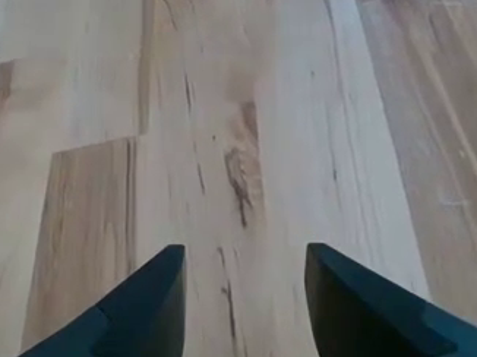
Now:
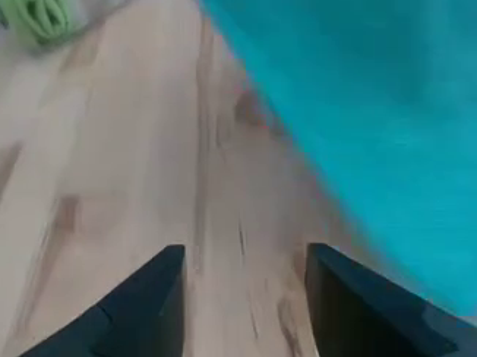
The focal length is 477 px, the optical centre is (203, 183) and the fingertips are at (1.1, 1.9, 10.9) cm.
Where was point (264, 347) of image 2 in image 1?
[211, 199]
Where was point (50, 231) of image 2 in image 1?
out of view
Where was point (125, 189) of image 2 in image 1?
[63, 50]
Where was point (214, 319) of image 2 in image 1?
[159, 175]
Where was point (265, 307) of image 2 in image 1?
[212, 159]
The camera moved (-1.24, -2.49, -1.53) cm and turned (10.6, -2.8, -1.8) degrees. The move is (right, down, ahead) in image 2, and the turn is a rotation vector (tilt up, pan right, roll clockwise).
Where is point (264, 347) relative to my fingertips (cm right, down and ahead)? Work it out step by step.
In image 1: (211, 199)
Lens distortion: small
With the camera's turn undone = (211, 199) rotated by (-10.6, 2.8, 1.8) degrees = (233, 290)
Disparity in y = 290 - 347 = -57 px
Pixels from centre = 290 - 183 = 107 px
Depth = (focal length * move down - pixels from centre * move ahead) / disparity = (477 * (-2.49) - 107 * (-1.53)) / (-57) = (-1187.73 - (-163.71)) / (-57) = -1024.02 / (-57) = 18.0 cm
Right of the camera = (x - centre x) * depth / focal length = (264 - 203) * 18.0 / 477 = 2.3 cm
Down from the camera = (y - centre y) * depth / focal length = (347 - 183) * 18.0 / 477 = 6.2 cm
Offset = (right, down, depth) - fingertips = (2.3, 6.2, 18.0) - (1.1, 1.9, 10.9) = (1.2, 4.3, 7.1) cm
Would the fingertips close on that exact spot? no
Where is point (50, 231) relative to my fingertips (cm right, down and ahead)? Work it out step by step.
In image 1: out of view, so can't triangulate
Estimated depth ~ 25.2 cm
Right of the camera = (x - centre x) * depth / focal length = (50 - 203) * 25.2 / 477 = -8.1 cm
Down from the camera = (y - centre y) * depth / focal length = (231 - 183) * 25.2 / 477 = 2.5 cm
Offset = (right, down, depth) - fingertips = (-8.1, 2.5, 25.2) - (1.1, 1.9, 10.9) = (-9.2, 0.6, 14.3) cm
Would the fingertips close on that exact spot? no
